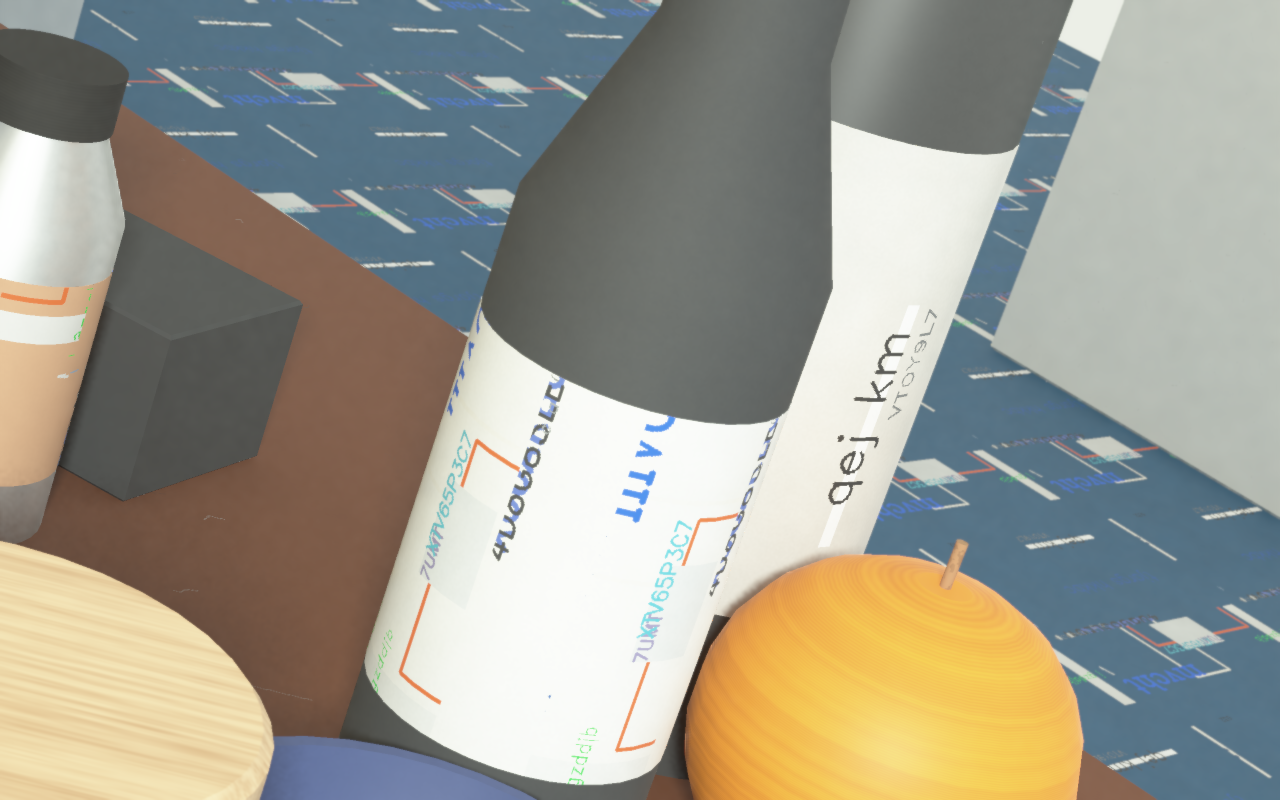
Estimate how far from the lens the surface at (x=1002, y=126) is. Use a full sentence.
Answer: From the viewpoint of this photo, the surface at (x=1002, y=126) is 67.2 cm away.
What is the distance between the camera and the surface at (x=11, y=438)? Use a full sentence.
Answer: In camera coordinates, the surface at (x=11, y=438) has a depth of 69.7 cm.
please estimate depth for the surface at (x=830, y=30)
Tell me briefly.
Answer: The depth at the surface at (x=830, y=30) is 57.2 cm.
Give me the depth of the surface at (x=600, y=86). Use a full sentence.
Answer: The surface at (x=600, y=86) appears at a camera distance of 58.3 cm.
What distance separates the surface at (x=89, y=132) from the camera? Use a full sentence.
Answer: Seen from the camera, the surface at (x=89, y=132) lies at a depth of 68.2 cm.
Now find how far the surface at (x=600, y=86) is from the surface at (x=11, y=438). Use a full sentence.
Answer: The straight-line distance between the surface at (x=11, y=438) and the surface at (x=600, y=86) is 18.1 cm.
